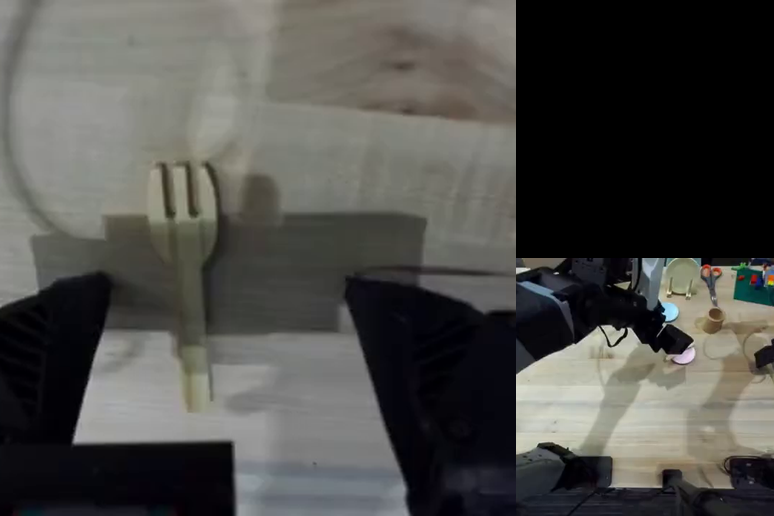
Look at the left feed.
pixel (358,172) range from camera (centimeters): 18.8
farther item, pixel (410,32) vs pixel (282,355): pixel (282,355)
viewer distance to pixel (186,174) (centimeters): 18.3
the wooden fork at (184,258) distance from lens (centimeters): 19.5
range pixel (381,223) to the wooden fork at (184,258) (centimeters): 7.5
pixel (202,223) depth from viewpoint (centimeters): 19.1
